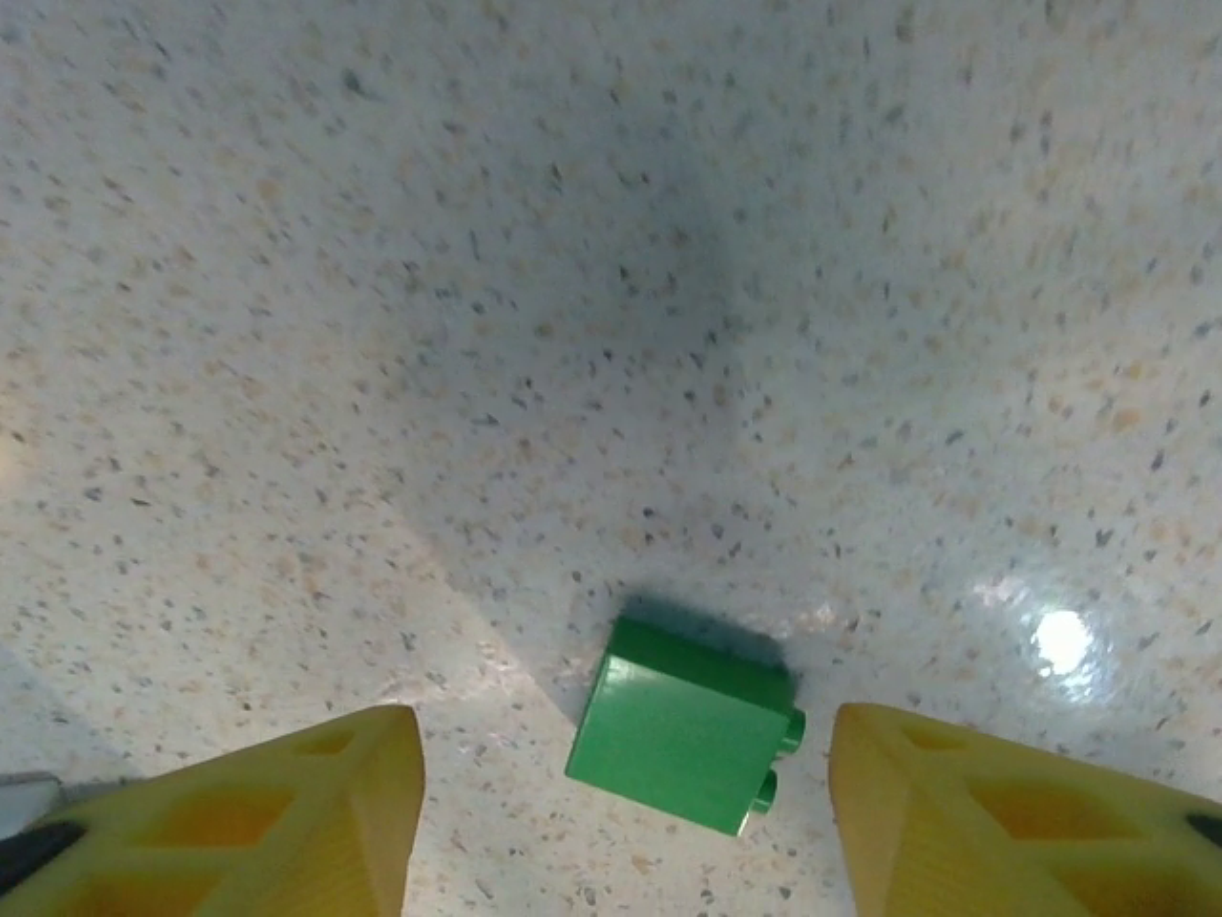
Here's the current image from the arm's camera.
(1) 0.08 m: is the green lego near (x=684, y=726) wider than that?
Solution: no
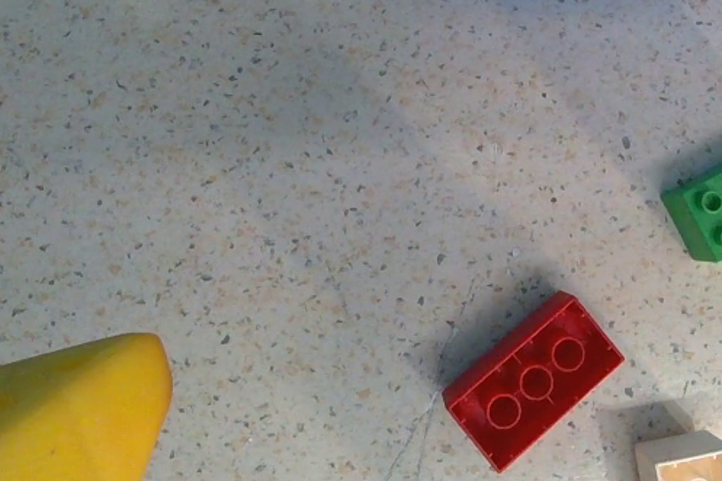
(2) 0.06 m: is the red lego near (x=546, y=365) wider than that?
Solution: no
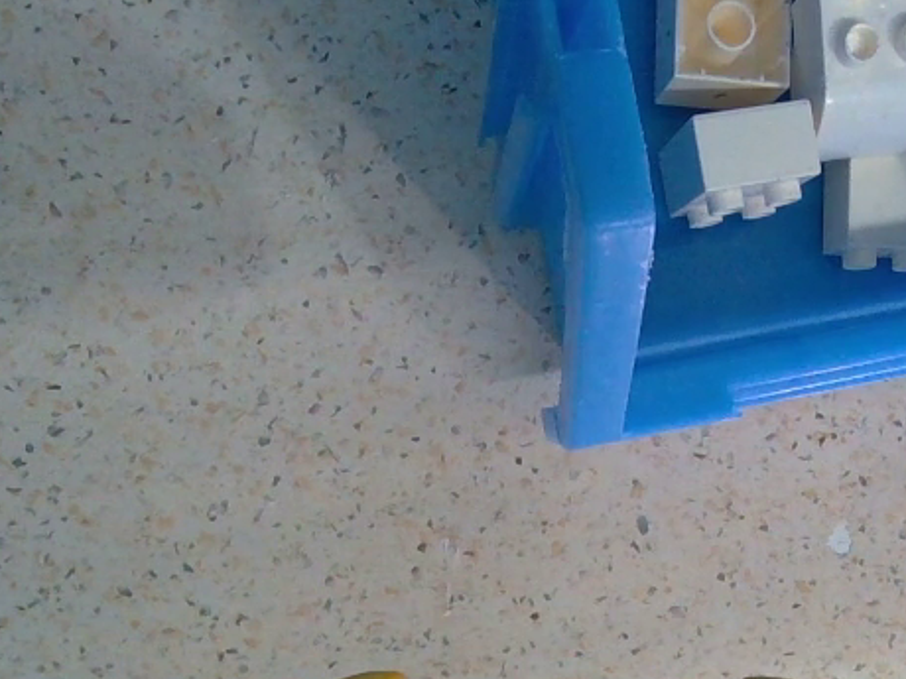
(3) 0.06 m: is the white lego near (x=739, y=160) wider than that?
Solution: no
